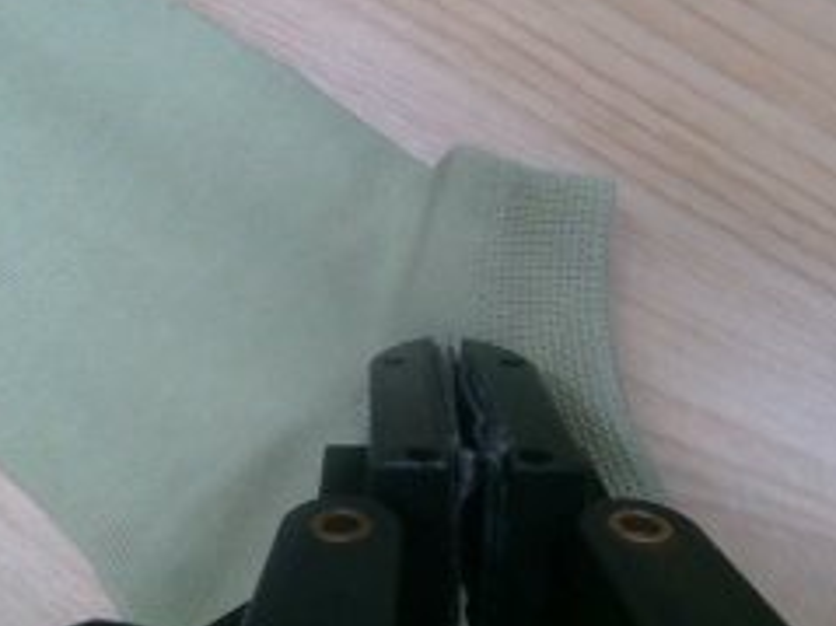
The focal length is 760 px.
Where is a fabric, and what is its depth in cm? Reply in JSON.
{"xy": [96, 225], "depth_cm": 12.2}
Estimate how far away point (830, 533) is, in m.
0.11
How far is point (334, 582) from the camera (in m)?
0.06
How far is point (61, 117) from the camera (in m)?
0.13
